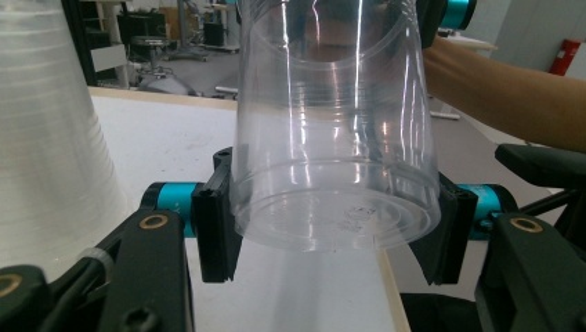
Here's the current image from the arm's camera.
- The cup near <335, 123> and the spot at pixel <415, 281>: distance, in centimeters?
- Just about 108.5 cm.
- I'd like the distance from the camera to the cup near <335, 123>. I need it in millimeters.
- Its depth is about 75 mm.
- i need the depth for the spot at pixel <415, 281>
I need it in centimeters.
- The depth is 100.3 cm.
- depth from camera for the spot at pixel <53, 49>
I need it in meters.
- That's 0.099 m.
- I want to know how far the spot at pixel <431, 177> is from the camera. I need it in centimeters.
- Its depth is about 7.7 cm.
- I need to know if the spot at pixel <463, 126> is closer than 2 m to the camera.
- No
